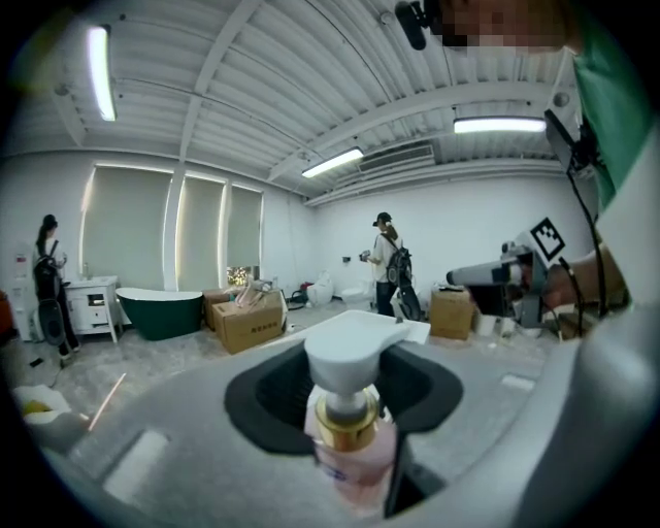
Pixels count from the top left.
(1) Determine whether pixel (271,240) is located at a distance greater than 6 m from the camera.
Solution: nope
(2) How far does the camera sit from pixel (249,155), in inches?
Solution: 93.2
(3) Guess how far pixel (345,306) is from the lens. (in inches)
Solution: 128.2
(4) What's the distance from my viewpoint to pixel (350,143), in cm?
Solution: 223.8
